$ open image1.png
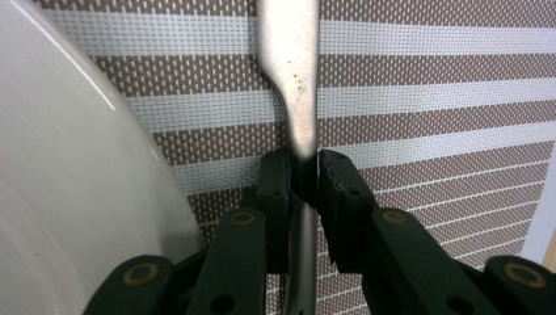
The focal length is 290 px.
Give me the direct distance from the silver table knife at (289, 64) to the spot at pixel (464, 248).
15.2 cm
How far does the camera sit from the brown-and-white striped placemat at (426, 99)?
12.0 cm
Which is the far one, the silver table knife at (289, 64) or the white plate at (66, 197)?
The silver table knife
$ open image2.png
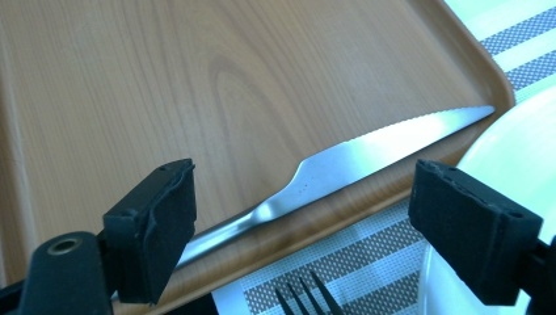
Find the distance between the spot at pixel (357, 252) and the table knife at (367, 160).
4.4 cm
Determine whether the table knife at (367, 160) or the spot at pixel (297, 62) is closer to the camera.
The table knife at (367, 160)
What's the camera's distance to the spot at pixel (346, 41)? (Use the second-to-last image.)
10.0 cm
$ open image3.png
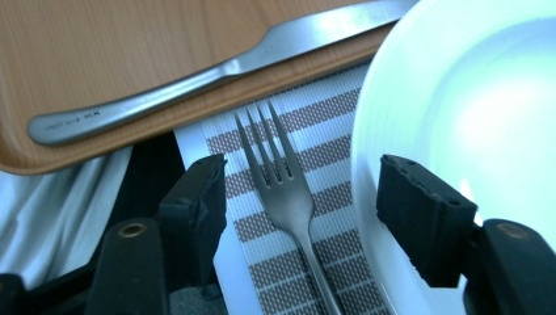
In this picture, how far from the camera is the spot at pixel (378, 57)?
12.1 cm
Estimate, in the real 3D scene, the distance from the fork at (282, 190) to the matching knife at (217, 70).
7.2 cm
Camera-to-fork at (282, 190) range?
14.4 cm
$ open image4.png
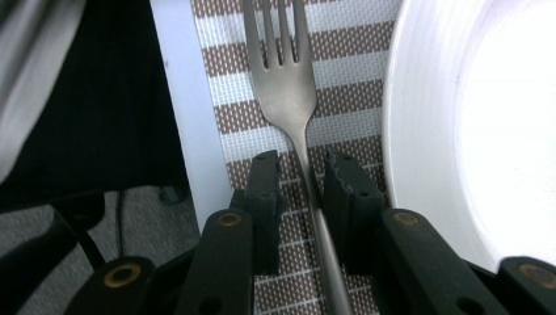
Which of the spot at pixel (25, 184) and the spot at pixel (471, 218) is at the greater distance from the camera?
The spot at pixel (25, 184)
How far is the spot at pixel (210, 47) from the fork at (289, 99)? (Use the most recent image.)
3.6 cm
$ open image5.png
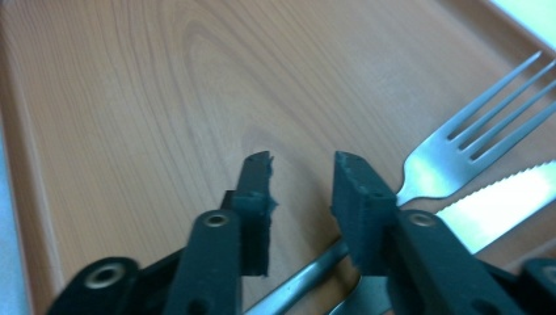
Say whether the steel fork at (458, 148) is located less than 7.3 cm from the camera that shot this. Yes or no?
No
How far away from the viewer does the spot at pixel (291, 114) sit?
14.7 cm
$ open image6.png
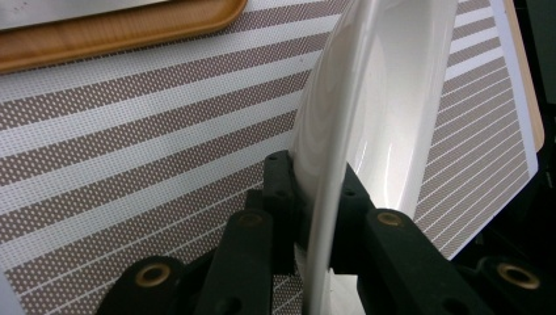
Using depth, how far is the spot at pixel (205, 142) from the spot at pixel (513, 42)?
39.7 cm
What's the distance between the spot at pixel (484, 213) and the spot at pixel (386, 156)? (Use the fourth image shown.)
6.9 cm
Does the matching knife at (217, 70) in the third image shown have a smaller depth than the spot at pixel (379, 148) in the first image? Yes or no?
No
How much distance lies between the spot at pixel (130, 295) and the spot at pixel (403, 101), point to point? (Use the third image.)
11.8 cm
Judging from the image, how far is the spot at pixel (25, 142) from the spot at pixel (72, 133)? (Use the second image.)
3.2 cm
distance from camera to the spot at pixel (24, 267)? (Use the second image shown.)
15.2 cm
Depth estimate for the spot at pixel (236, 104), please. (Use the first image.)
9.3 cm
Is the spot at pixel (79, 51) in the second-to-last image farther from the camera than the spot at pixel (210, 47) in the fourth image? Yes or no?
Yes
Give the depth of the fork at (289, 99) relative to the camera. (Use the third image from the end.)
11.4 cm
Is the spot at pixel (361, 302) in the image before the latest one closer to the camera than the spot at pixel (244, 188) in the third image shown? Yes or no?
Yes
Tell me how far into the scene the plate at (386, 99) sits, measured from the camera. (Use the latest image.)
17.3 cm
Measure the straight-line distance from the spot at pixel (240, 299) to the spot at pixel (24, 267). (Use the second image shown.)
11.9 cm
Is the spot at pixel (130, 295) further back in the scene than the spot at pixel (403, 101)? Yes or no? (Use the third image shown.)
No
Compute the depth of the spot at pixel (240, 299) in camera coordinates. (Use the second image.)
13.7 cm
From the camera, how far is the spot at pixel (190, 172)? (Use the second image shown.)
9.1 cm
